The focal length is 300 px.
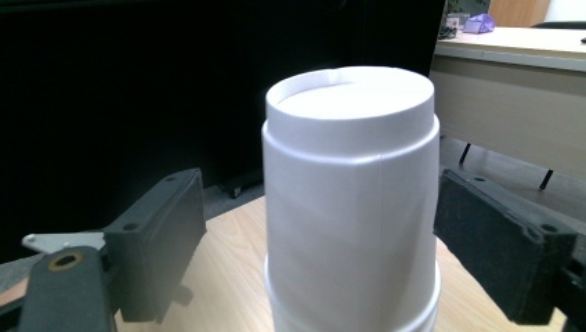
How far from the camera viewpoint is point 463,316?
37.9 centimetres

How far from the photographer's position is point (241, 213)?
60.3cm

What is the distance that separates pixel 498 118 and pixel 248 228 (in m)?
1.569

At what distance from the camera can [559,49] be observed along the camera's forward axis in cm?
131.7

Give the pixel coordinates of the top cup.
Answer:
[351, 180]

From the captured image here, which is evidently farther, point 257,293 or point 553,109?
point 553,109

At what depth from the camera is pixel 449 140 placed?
7.476ft

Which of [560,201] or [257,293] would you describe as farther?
[560,201]

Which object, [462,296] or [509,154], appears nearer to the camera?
[462,296]

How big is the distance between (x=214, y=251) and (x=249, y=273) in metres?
0.086

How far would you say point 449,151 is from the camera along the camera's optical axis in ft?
6.993

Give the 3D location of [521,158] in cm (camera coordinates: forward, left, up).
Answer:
(152.0, -117.5, 4.3)

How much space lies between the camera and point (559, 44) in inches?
55.14

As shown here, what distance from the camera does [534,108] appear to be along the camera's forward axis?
141.0 cm

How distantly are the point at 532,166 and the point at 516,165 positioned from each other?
0.090m

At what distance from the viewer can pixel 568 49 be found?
4.277 ft

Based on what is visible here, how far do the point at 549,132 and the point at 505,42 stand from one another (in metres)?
0.534

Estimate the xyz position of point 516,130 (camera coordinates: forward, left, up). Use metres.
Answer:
(1.502, -1.133, 0.182)
